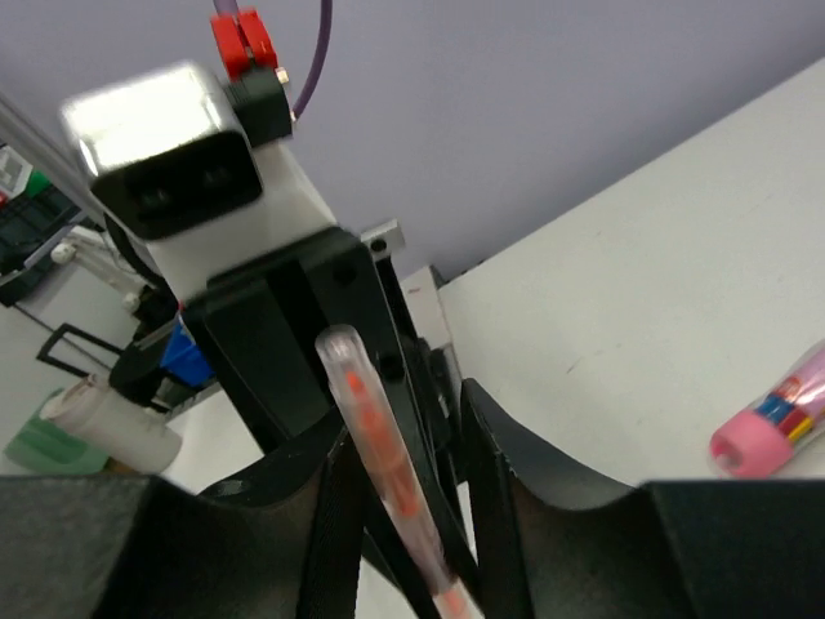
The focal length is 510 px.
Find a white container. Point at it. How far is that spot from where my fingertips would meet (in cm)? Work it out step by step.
Where the fingertips would meet: pixel (417, 378), depth ≈ 14.9 cm
White container: pixel (90, 409), depth ≈ 73.9 cm
Ahead = object depth − fingertip depth = 73.9 − 14.9 = 59.0 cm
Right of the fingertips ≈ -48.8 cm
Down from the fingertips ≈ 11.8 cm
Total distance = √(ahead² + right² + down²) = √(59.0² + (-48.8)² + 11.8²) = 77.5 cm
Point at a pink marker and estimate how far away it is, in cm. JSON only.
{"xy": [763, 435], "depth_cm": 34.7}
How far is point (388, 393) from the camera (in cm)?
15.8
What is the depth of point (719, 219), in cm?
55.1
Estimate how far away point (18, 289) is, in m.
2.359
